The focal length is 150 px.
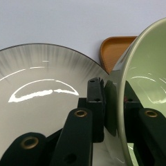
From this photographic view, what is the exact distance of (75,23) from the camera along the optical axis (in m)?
0.237

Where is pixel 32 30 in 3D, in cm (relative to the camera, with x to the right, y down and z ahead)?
(-7.0, -7.4, 21.1)

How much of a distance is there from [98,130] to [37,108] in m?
0.115

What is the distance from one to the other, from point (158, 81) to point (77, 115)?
0.109 m

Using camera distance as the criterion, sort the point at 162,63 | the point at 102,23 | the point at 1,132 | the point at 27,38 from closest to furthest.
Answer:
the point at 162,63 → the point at 1,132 → the point at 27,38 → the point at 102,23

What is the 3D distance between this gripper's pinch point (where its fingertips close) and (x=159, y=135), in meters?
0.061

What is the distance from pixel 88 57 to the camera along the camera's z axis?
18.5 centimetres

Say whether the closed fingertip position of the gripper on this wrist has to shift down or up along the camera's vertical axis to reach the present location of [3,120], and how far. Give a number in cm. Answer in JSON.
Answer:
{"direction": "down", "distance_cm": 3.2}

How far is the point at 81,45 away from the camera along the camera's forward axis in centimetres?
22.6

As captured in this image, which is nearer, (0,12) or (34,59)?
(34,59)

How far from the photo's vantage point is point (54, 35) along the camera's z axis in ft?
0.718

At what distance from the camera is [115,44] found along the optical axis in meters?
0.244

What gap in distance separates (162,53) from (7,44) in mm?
179

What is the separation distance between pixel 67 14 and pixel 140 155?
9.03 inches

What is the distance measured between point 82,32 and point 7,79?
0.130 metres

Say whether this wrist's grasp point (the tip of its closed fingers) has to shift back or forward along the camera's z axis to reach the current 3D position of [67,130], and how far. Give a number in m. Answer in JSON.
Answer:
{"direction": "back", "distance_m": 0.052}

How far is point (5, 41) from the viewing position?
0.639 ft

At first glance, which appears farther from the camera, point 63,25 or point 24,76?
point 63,25

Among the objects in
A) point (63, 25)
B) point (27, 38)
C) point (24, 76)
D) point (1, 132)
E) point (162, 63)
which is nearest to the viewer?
point (162, 63)

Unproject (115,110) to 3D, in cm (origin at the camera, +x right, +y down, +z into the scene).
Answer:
(1.6, 1.3, 7.0)

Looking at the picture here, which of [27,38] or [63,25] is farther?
[63,25]

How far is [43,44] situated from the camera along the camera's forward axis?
174mm

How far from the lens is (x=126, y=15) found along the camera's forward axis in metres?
0.280

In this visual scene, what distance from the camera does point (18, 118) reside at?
0.164 metres

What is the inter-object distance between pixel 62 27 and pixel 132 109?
7.55 inches

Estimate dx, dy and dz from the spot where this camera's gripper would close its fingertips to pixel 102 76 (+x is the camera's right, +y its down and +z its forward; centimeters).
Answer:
(0.8, -1.5, 7.7)

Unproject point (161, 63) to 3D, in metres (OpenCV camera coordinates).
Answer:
(0.071, -0.018, 0.130)
